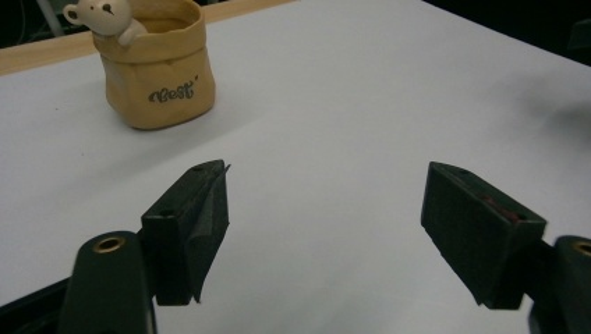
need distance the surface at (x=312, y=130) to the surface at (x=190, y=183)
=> Looks like 19.1 cm.
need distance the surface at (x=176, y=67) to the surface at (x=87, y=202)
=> Looks like 11.0 cm.
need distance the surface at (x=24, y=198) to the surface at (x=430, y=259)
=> Looks like 26.5 cm.
